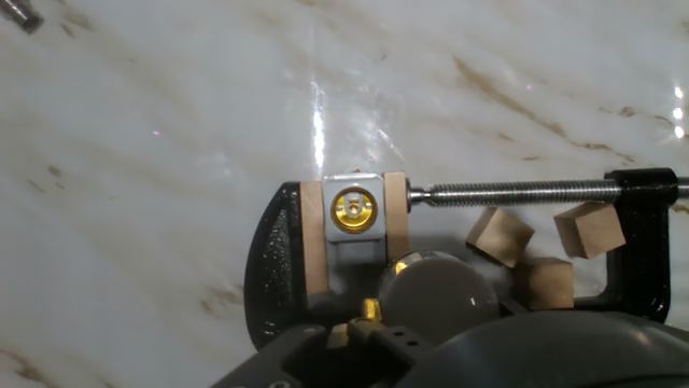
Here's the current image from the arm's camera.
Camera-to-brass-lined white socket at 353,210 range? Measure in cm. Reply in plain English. About 31.4 cm.
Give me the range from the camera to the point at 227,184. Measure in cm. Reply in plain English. It's roughly 34.8 cm from the lens.
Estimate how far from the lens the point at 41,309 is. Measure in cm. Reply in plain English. Somewhere near 34.5 cm.
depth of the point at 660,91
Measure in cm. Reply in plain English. Close to 35.4 cm.
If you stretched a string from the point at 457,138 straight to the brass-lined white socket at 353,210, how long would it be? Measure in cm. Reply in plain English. Straight line: 9.7 cm.
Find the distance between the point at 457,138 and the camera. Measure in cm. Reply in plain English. Its depth is about 35.1 cm.
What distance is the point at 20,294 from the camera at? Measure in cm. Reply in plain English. 34.5 cm from the camera.
